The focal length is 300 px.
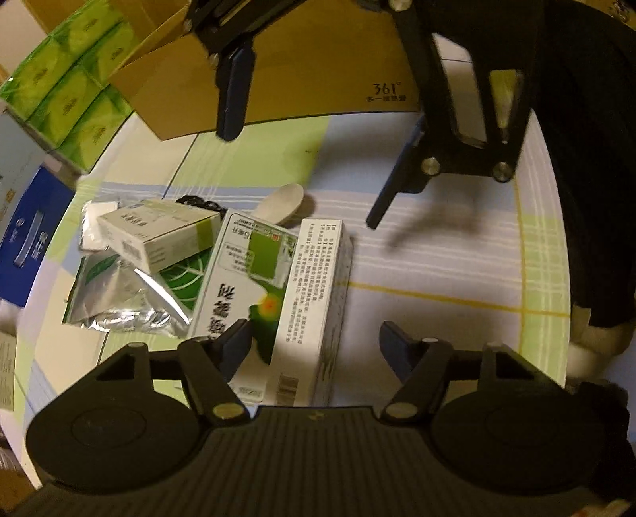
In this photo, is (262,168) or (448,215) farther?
(262,168)

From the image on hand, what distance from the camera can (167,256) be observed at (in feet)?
0.621

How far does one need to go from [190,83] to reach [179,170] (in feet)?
0.338

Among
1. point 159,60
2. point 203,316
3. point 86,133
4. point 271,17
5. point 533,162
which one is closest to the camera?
point 271,17

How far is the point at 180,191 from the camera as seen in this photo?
11.47 inches

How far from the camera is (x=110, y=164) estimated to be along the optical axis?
1.235 feet

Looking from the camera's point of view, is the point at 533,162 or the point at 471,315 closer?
the point at 471,315

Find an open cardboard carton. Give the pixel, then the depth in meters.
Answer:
(318, 71), 0.226 meters

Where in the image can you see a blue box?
(28, 238)

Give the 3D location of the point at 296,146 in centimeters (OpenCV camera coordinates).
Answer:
(-1.8, -10.2, 27.0)

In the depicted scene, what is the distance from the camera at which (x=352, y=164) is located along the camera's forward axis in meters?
0.241

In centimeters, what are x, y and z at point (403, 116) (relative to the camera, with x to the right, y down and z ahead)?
(8.4, -13.1, 25.2)

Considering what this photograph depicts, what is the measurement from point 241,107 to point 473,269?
174mm

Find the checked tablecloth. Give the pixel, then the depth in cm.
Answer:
(437, 258), 18.8 cm

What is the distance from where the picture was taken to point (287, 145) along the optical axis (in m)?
0.274

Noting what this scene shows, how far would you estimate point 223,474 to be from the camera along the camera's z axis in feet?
0.133

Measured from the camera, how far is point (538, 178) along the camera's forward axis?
188 millimetres

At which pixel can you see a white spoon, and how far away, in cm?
(282, 202), 22.3 cm

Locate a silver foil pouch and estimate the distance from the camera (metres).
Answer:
[119,294], 0.204 metres

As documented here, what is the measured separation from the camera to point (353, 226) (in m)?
0.216

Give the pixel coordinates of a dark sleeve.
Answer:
(588, 158)

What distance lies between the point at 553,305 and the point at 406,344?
132 millimetres

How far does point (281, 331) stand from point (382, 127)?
20.3cm
